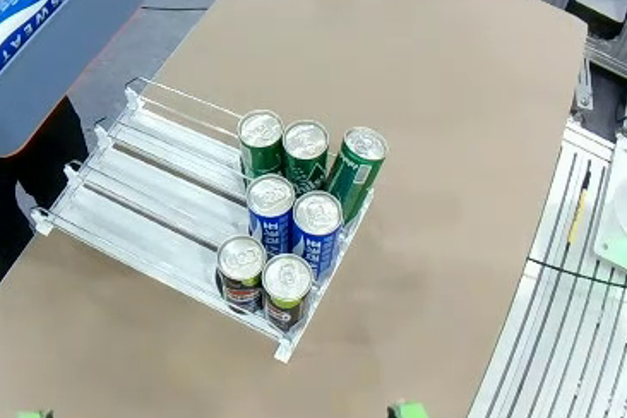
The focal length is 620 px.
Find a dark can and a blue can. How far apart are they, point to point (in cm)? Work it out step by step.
Dark can: at (364, 149), depth ≈ 65.6 cm
Blue can: at (317, 213), depth ≈ 63.2 cm
Gap across the image ≈ 8.9 cm
Depth gap = 65.6 - 63.2 = 2.4 cm
Distance = √(gap across the image² + depth gap²) = √(8.9² + 2.4²) = 9.2 cm
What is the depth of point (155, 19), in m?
2.237
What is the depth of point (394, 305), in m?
0.728
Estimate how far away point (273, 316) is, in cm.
67.2
